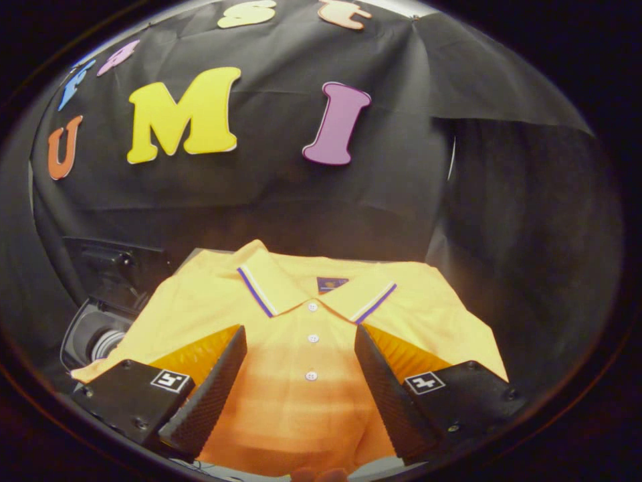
Q1. Can you measure the surface at (256,188) to the surface at (174,306)? Give it in centimeters. Use a full sentence.
A1. Taking depth into account, the surface at (256,188) and the surface at (174,306) are 47.3 centimetres apart.

Q2. Can you see the small dark label?
A2. yes

Q3. I want to know how far the surface at (164,369) is from the yellow-orange polo shirt at (300,375). Give it in centimeters. Use a full sentence. Not visible? Then just say 'absent'.
A3. A string stretched from the surface at (164,369) to the yellow-orange polo shirt at (300,375) would measure 9.3 centimetres.

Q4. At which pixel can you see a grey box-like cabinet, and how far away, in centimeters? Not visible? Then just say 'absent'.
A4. absent

